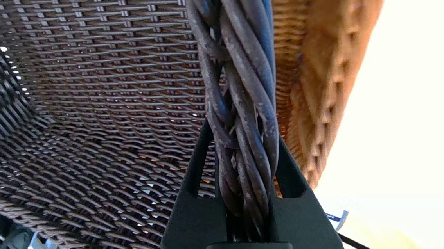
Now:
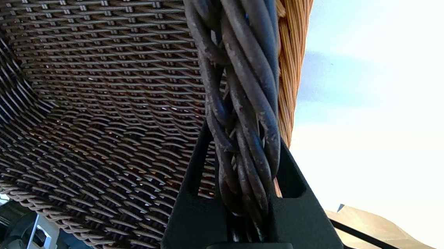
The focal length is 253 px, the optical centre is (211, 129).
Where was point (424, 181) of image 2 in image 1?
[436, 201]
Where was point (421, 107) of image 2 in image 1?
[439, 128]
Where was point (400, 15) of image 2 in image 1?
[425, 43]
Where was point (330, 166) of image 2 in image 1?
[345, 180]
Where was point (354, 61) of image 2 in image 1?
[378, 82]
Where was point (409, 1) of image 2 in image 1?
[434, 31]
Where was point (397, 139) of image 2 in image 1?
[413, 158]
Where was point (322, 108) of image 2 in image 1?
[343, 123]
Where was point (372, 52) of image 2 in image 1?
[396, 74]
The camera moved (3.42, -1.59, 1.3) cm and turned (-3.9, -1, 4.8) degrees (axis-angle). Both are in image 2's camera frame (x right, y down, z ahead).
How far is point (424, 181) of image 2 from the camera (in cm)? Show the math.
Match in image 1: (436, 201)
Lens distortion: small
With the camera's turn undone = (436, 201) rotated by (3.9, 1, -4.8) degrees = (445, 165)
Shift in x = 445 - 424 = 21 px
Pixels from centre = 445 - 211 = 234 px
Depth = (focal length * move right - pixels from centre * move ahead) / shift = (253 * 3.42 - 234 * 1.3) / 21 = (865.26 - 304.2) / 21 = 561.06 / 21 = 26.7 cm
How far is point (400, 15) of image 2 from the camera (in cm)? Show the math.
Match in image 1: (425, 43)
Lens distortion: small
With the camera's turn undone = (425, 43) rotated by (3.9, 1, -4.8) degrees = (430, 3)
Shift in x = 430 - 400 = 30 px
Pixels from centre = 430 - 211 = 219 px
Depth = (focal length * move right - pixels from centre * move ahead) / shift = (253 * 3.42 - 219 * 1.3) / 30 = (865.26 - 284.7) / 30 = 580.56 / 30 = 19.4 cm
